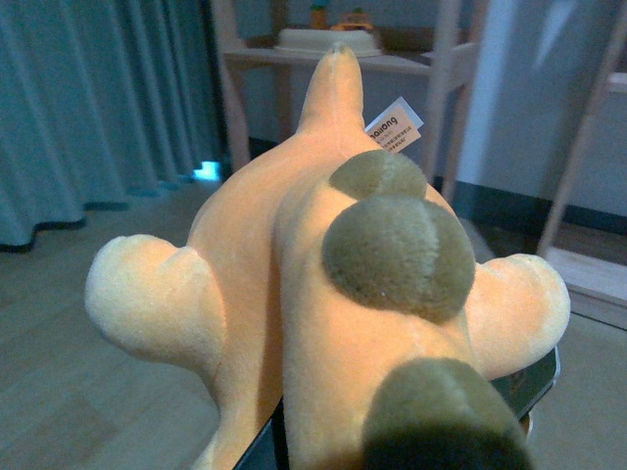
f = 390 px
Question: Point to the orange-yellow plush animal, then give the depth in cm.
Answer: (323, 295), 6.6 centimetres

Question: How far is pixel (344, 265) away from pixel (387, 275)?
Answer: 0.8 centimetres

